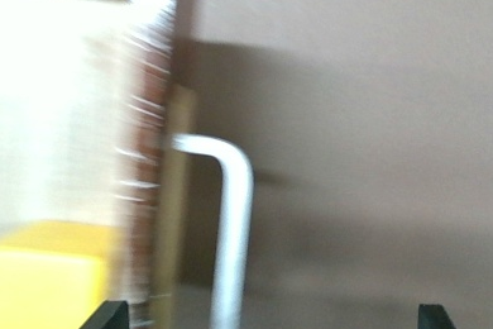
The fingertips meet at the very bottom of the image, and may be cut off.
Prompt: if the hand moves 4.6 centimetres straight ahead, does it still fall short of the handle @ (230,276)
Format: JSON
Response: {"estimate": true}

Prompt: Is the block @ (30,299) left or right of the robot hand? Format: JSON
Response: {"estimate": "left"}

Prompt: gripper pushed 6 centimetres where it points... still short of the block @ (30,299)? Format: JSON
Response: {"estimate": false}

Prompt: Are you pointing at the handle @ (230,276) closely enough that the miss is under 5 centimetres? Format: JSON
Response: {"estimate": true}

